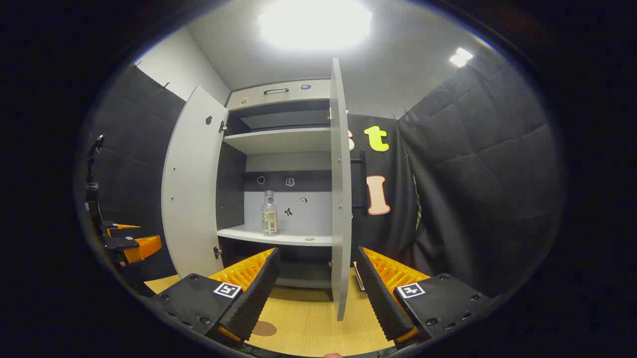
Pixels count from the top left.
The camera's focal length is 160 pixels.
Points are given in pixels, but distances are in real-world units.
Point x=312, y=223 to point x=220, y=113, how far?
703 mm.
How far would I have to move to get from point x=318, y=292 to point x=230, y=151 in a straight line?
842 mm.
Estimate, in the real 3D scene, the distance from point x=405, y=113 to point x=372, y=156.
616 mm.
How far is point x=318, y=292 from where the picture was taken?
578 mm.
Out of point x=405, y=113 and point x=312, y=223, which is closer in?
Point x=312, y=223.
